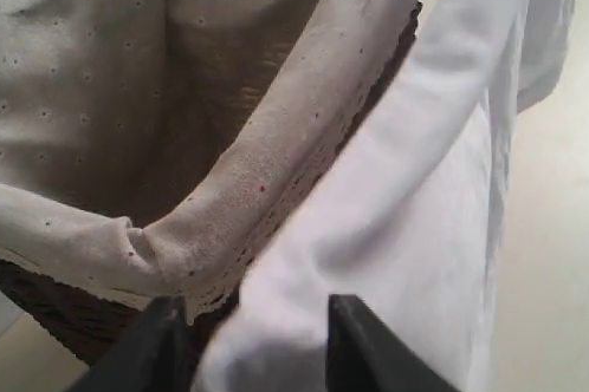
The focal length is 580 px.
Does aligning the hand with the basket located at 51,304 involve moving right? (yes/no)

no

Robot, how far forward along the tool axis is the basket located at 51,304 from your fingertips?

9in

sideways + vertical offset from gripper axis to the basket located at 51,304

left: 5in, down: 5in

